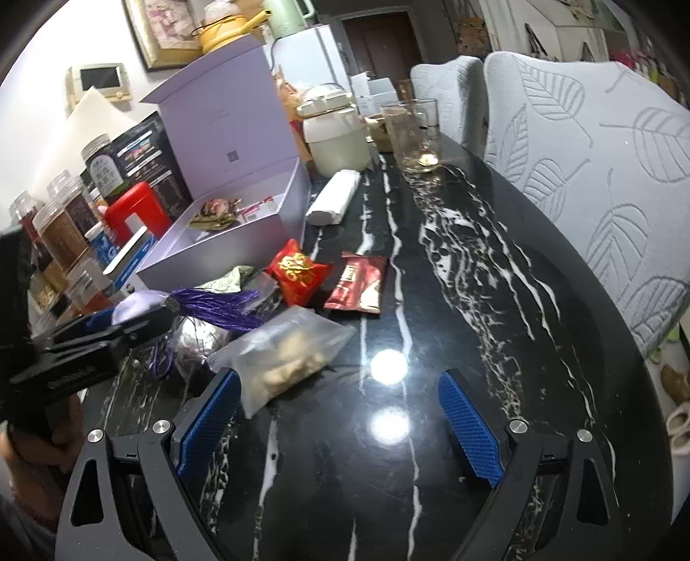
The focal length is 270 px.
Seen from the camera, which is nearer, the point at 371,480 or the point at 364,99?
the point at 371,480

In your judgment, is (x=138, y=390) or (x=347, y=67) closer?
(x=138, y=390)

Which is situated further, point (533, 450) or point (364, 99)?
point (364, 99)

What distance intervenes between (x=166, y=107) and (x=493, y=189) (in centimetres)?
55.0

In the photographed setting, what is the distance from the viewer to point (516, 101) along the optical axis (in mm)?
250

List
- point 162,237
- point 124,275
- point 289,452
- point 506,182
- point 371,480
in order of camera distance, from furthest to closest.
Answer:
point 162,237, point 506,182, point 124,275, point 289,452, point 371,480

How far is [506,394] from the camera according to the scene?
12.3 cm

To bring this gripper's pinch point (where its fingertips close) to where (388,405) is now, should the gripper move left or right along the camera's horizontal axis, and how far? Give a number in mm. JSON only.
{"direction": "right", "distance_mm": 27}

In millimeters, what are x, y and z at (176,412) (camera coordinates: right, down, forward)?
(-136, 98, 176)

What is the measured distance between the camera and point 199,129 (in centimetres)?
34.9

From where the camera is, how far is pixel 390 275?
0.22m

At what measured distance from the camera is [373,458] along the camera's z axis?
12.3 centimetres

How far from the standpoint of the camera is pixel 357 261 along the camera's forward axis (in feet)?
0.74

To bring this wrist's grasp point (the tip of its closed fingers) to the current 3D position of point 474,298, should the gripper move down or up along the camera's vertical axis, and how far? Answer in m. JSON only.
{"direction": "up", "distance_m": 0.034}

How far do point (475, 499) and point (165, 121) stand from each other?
61.8 centimetres

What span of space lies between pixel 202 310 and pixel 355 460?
14.2 centimetres

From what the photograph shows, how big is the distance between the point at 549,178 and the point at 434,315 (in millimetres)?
274

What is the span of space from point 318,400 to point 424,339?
8.0cm

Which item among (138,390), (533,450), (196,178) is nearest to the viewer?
(533,450)

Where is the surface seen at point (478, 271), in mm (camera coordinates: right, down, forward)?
(112, -19, 193)

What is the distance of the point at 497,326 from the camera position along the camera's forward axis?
15.5 cm

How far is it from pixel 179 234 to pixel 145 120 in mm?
272

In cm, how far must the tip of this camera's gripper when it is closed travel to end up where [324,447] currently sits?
5.2

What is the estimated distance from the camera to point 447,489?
0.323 ft

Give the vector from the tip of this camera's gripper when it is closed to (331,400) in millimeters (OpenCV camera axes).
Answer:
(-6, 29, 26)

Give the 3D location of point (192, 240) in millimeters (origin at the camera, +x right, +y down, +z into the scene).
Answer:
(-256, -95, 405)

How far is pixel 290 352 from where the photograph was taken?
0.557 feet
